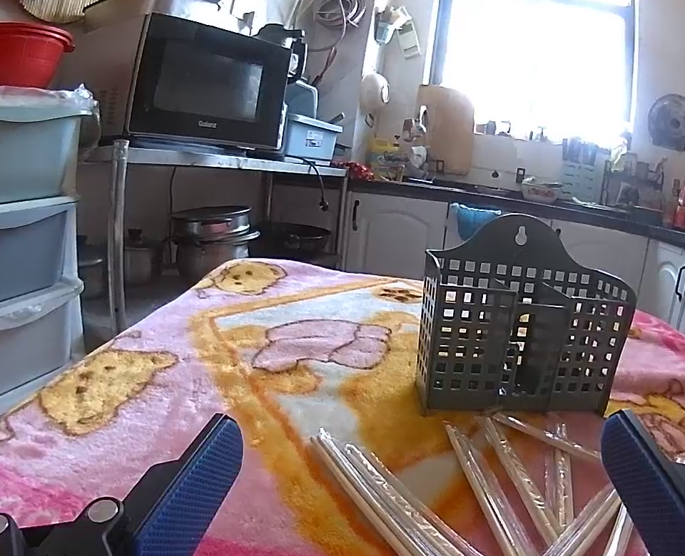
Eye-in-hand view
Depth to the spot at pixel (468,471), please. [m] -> 0.251 m
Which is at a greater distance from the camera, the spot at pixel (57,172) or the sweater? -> No sweater in view
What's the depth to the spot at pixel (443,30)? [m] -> 2.174 m
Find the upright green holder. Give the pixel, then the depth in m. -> (524,324), 0.336 m
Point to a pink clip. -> No pink clip in view
